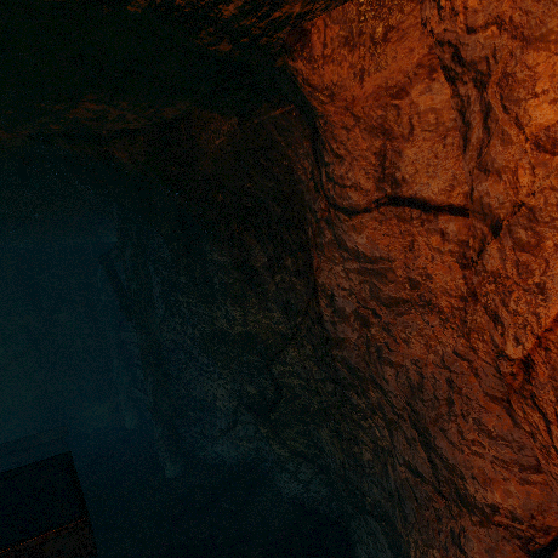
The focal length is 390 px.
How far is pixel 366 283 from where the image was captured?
2.86 m

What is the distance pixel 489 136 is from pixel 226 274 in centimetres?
289

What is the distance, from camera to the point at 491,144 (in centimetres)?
201

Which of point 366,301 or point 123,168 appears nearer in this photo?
point 366,301

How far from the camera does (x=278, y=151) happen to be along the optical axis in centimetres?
342

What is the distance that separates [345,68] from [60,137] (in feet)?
8.06

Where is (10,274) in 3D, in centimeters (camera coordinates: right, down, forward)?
(-578, -6, 812)

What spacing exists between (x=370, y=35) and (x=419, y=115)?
0.51m

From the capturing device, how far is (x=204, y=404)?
6.58 metres

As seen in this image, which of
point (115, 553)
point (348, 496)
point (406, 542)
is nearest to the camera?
point (406, 542)

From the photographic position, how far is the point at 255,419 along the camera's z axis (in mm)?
5074

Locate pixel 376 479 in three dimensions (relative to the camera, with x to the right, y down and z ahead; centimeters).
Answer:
(84, 175, 322)

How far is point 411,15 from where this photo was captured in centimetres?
228

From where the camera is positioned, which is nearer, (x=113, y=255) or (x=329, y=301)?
(x=329, y=301)

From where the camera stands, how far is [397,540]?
2.90 metres

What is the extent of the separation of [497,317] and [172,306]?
5.60 meters

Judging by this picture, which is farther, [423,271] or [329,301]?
[329,301]

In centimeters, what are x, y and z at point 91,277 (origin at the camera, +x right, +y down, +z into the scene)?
(-458, -1, 930)

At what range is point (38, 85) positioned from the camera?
279 centimetres

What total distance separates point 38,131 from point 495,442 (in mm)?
4001

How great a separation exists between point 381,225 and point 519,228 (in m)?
0.84

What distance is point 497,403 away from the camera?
2017mm

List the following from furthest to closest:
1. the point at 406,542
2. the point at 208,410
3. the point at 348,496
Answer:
the point at 208,410 → the point at 348,496 → the point at 406,542
